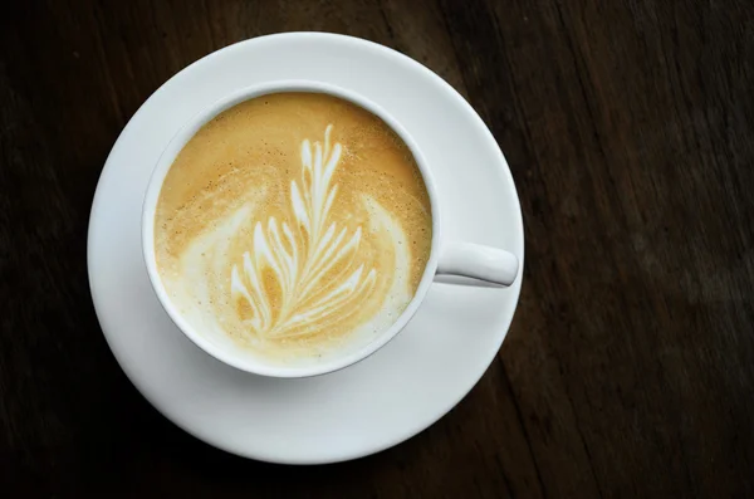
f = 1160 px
What's the grasp width for the white coffee cup seen at [436, 265]? Answer in centimeters. Number only.

9.2

I'm about to grab the white saucer seen at [367, 383]. How wide is it? Answer in centimeters. Number only.

15.1

